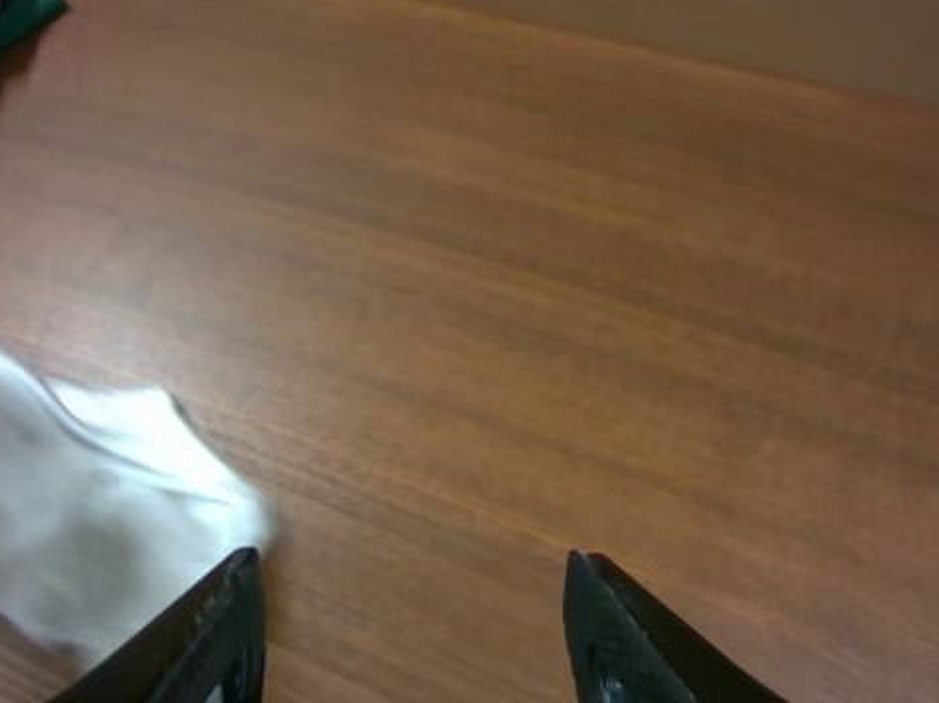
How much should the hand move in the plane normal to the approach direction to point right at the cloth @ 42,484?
Left: 195 millimeters / down: 125 millimeters.
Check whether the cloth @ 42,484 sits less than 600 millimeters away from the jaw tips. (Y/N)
Y.
